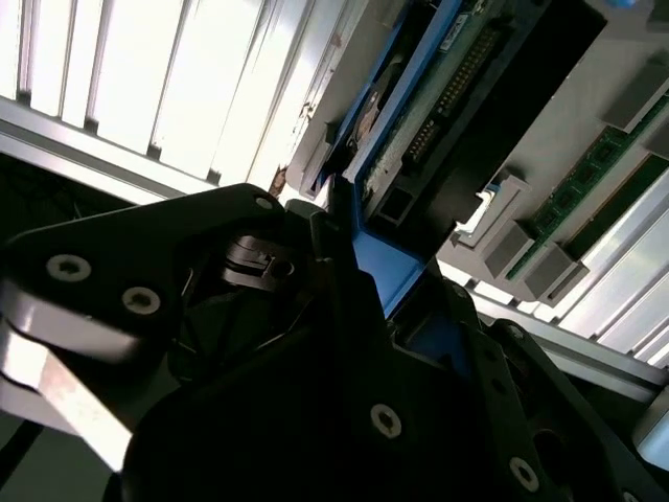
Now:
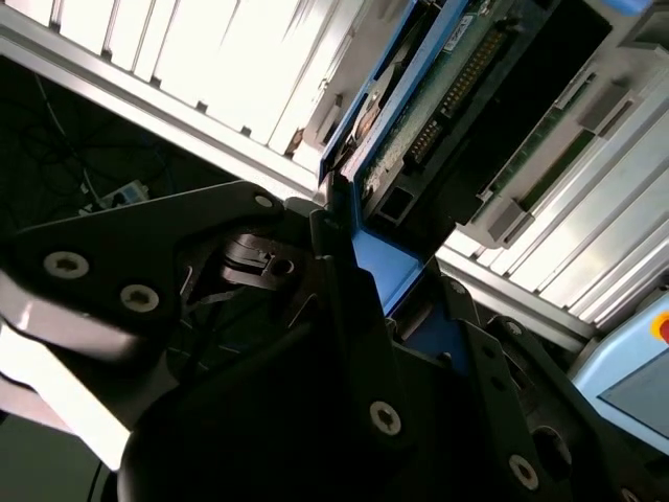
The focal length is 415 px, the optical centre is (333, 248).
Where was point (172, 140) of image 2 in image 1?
[124, 196]
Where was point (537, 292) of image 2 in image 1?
[595, 337]
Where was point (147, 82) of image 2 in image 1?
[83, 127]
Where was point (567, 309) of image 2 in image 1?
[632, 354]
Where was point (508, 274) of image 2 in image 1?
[557, 320]
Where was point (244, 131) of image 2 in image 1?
[211, 177]
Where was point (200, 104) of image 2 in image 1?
[152, 148]
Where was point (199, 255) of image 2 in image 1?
on the gripper
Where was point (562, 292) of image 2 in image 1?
[626, 335]
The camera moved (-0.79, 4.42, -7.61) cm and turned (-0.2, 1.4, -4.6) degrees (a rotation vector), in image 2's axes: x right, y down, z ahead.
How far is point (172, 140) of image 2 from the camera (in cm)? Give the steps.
Match in image 1: (124, 196)
Lens distortion: small
Corrected for the turn = (124, 196) rotated by (0.2, -1.4, 4.6) degrees = (116, 177)
Shift in x = 116 - 172 = -56 px
Pixels from centre = 116 - 333 = -217 px
Depth = (focal length * move right - pixels from centre * move ahead) / shift = (415 * (-0.79) - (-217) * (-7.61)) / (-56) = (-327.85 - 1651.37) / (-56) = -1979.22 / (-56) = 35.3 cm
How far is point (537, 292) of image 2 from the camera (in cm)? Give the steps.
Match in image 1: (595, 337)
Lens distortion: small
Corrected for the turn = (595, 337) rotated by (0.2, -1.4, 4.6) degrees = (573, 354)
Shift in y = 354 - 292 = 62 px
Pixels from centre = 354 - 248 = 106 px
Depth = (focal length * move down - pixels from centre * move ahead) / shift = (415 * 4.42 - 106 * (-7.61)) / 62 = (1834.3 - (-806.66)) / 62 = 2640.96 / 62 = 42.6 cm
